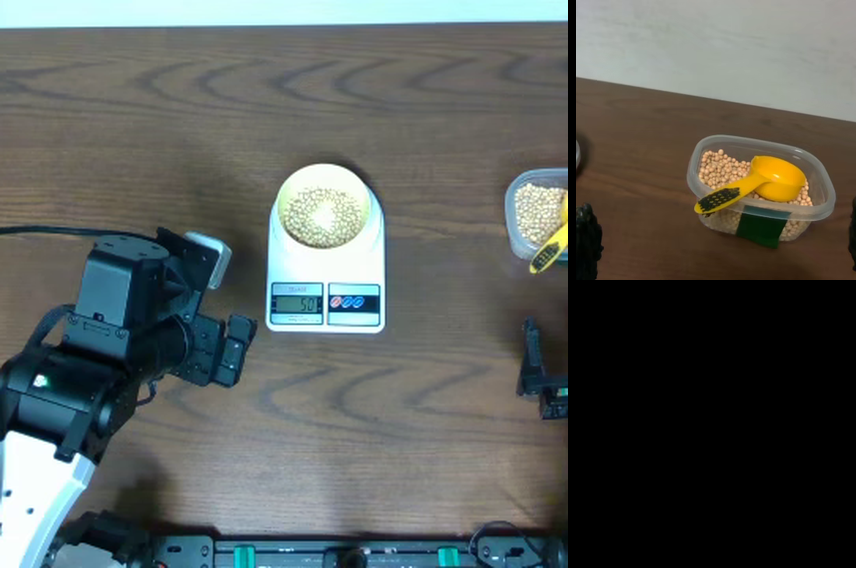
Question: From the camera's point of view, is the pale wall located at (x=784, y=54) or the yellow scoop located at (x=772, y=178) farther away?
Answer: pale wall

Question: How much farther from the camera is the surface at (x=716, y=87) than the surface at (x=627, y=224), in cm? Digits only.
Answer: 32.5

Question: What is the direct line distance between the surface at (x=624, y=219) and the yellow scoop located at (x=772, y=178), in cm? Digits only.
Answer: 17.4

Question: what is distance of the surface at (x=617, y=70) to the camera
(in cm) Digits only.
Answer: 59.7

Question: 20 centimeters: is the dark green label located at (x=762, y=228) farther than that from the camera? Write 1 for yes and 0 for no.
Answer: 1

Question: How far from the pale wall located at (x=784, y=54) is the surface at (x=725, y=227), in cm? Digits only.
Answer: 43.1

Question: How far into the scene is the surface at (x=763, y=39), counting from the camera, in cm? Digits only.
Answer: 55.0

